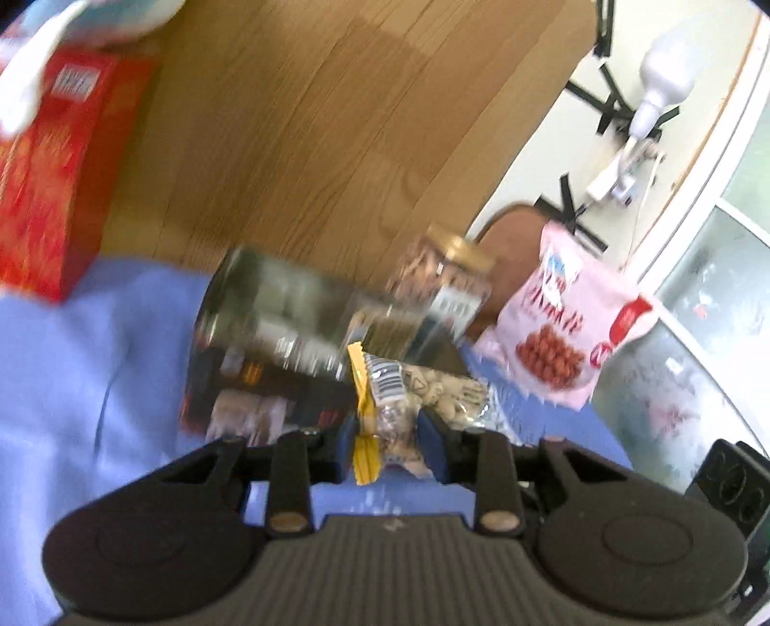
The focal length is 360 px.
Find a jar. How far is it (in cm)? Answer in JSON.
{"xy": [442, 272], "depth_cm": 37.9}
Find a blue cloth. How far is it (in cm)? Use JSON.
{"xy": [92, 370], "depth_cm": 17.9}
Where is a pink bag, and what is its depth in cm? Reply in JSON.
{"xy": [554, 335], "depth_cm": 48.6}
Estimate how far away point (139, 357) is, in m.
0.215
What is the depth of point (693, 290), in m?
0.522
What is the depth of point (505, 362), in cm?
54.4
